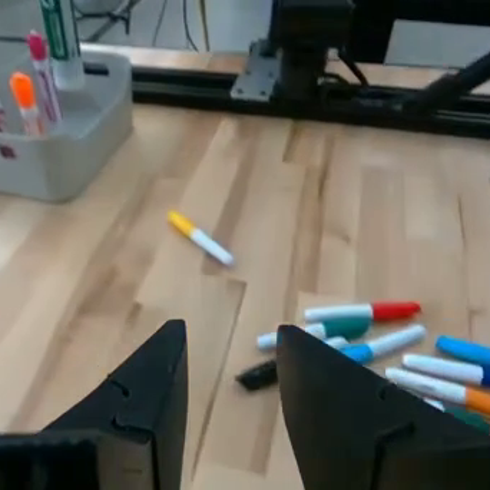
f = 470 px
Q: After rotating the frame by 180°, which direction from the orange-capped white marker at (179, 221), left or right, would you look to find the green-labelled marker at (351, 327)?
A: Left
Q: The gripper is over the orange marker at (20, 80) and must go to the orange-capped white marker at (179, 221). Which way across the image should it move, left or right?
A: Right
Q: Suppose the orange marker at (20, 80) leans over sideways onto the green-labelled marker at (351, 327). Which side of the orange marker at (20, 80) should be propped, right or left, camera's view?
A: Right
